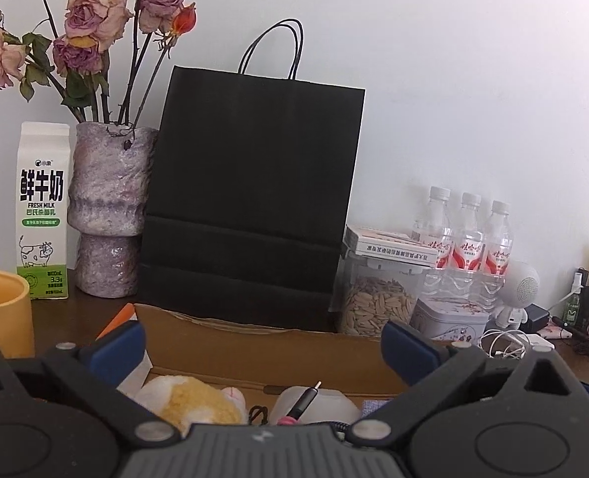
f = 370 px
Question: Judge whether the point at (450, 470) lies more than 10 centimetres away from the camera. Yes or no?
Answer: No.

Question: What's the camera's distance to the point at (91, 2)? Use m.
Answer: 0.297 metres or so.

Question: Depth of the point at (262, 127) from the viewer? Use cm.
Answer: 44.8 centimetres or so.

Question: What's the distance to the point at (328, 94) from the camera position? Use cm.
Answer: Maybe 43.8 centimetres.

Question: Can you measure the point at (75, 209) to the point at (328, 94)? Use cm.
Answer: About 36.4 centimetres, straight-line.

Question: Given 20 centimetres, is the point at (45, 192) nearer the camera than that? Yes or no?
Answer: No.

